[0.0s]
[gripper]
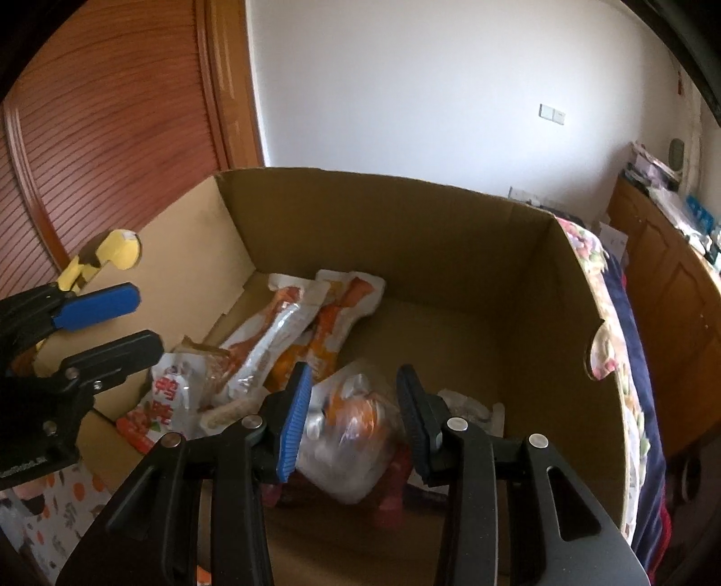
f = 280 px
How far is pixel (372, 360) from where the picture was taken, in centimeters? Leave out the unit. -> 21.5
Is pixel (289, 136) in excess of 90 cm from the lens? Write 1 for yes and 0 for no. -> 1
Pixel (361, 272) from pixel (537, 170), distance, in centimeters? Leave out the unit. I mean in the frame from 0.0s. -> 169.4
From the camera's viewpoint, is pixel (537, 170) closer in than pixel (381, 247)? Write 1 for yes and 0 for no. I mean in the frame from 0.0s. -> 0
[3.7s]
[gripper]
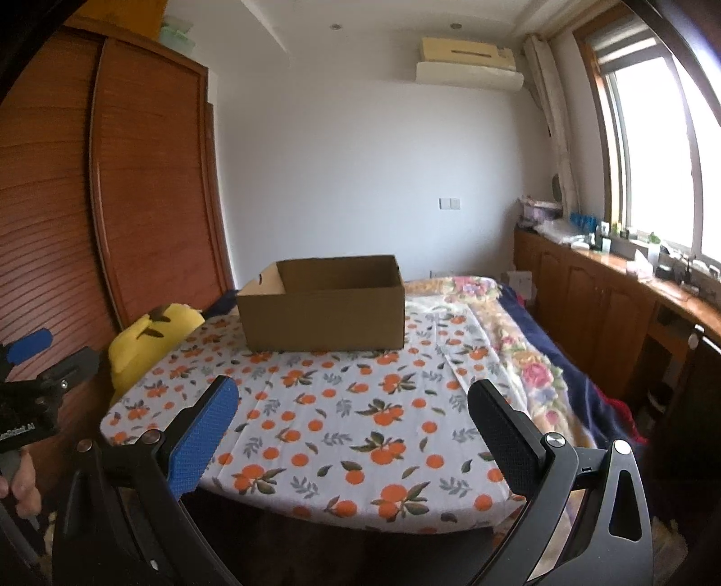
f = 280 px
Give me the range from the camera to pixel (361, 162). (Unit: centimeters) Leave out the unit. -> 193.3
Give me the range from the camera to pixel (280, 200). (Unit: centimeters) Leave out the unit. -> 210.4
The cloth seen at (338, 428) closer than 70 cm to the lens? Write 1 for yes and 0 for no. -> 1
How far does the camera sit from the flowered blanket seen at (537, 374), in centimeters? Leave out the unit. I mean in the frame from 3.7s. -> 69.2
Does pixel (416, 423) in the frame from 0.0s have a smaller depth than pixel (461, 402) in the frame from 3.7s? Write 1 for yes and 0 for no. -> 1
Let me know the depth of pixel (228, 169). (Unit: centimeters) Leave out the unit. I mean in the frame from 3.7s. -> 202.7
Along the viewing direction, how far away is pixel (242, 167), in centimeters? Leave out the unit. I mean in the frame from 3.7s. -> 201.0
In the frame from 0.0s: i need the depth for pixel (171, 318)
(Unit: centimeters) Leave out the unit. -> 19.6
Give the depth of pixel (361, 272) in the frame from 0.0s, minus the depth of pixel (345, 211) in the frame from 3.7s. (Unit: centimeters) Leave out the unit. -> -184.2
